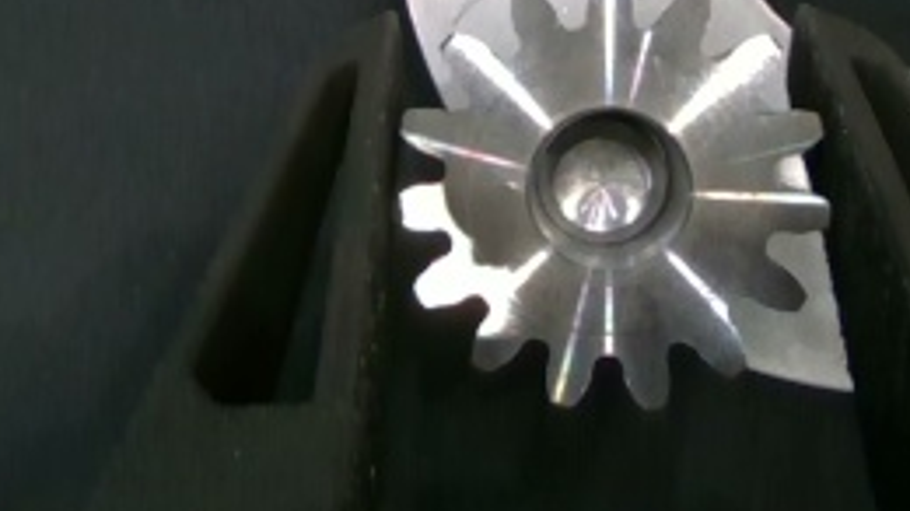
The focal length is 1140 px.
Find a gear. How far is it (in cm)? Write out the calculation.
Position in the image: (617, 194)
Endpoints: (414, 189), (803, 189)
Apparent size = 803 - 414 = 389 px
Real size ≈ 3.7 cm
Distance = focal length * real size / apparent size = 1140 * 3.7 / 389 = 10.8 cm
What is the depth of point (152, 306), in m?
0.166
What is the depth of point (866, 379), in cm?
9.6
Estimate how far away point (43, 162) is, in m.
0.165
